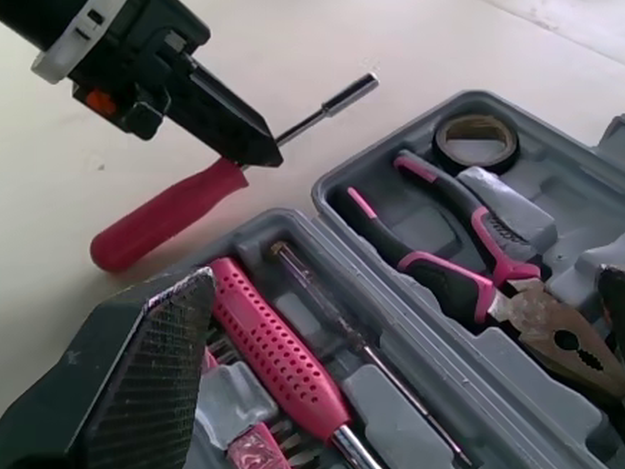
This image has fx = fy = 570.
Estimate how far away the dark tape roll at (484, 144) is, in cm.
28.8
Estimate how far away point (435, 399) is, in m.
0.209
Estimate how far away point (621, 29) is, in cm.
35.9
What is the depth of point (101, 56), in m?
0.230
